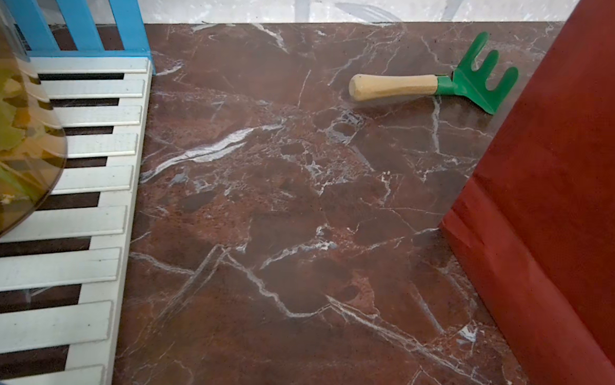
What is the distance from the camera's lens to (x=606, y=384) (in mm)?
153

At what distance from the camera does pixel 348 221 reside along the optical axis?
262 millimetres

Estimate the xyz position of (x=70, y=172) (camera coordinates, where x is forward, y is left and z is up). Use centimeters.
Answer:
(24.2, 15.8, 1.1)

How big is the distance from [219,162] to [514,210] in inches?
8.17

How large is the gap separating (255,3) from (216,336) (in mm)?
373

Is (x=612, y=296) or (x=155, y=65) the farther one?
(x=155, y=65)

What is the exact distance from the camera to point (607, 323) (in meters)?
0.15

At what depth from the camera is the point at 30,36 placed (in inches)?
12.04

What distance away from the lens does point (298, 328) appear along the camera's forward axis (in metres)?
0.21

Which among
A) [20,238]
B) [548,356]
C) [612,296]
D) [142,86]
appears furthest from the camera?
[142,86]

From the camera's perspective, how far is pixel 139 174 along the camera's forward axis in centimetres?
27.0

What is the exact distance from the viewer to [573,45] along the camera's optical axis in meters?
0.15

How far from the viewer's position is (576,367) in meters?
0.17

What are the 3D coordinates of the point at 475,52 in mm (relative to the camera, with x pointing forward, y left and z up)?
(378, -175, 134)

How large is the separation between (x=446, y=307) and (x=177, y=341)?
168mm

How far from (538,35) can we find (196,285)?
0.51 metres

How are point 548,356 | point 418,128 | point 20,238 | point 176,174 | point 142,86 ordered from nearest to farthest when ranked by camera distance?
1. point 548,356
2. point 20,238
3. point 176,174
4. point 142,86
5. point 418,128

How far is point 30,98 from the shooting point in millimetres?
223

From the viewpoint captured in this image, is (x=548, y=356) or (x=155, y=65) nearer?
(x=548, y=356)

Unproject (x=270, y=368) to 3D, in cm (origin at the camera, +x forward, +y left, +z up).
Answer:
(19.4, 2.1, -9.4)

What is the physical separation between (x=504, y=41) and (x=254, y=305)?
0.44 meters

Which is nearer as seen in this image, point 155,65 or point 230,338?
point 230,338

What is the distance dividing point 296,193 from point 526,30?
410mm
